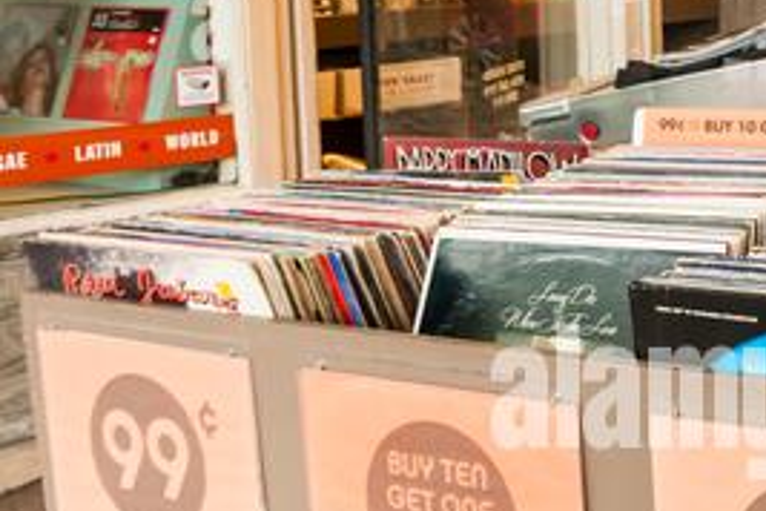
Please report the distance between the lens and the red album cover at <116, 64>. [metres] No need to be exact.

4.8 meters

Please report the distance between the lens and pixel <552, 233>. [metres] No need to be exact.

2.0 meters

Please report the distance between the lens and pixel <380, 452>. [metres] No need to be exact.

2.0 meters

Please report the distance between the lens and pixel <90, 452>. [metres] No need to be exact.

2.2 meters

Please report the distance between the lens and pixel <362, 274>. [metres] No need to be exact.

2.1 meters

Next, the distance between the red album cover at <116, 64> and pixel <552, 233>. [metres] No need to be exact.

3.1 meters

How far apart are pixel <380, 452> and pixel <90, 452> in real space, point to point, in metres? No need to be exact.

0.4 meters

